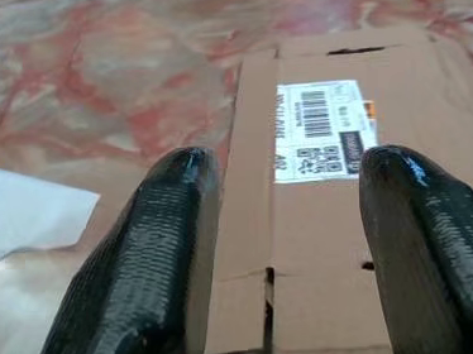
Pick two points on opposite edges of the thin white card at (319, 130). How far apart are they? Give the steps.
Physical size ≈ 5.0 cm
Endpoints: (276, 134), (373, 127)
Apparent size = sqrt((373 - 276)^2 + (134 - 127)^2) = 97 px
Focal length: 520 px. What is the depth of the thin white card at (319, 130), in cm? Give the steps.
Depth = focal length * physical size / apparent size = 520 * 5.0 / 97 = 26.8 cm
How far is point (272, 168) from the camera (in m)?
0.248
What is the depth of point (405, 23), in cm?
41.4
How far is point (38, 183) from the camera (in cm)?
27.7
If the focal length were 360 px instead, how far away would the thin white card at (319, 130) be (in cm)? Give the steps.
Depth = focal length * physical size / apparent size = 360 * 5.0 / 97 = 18.6 cm
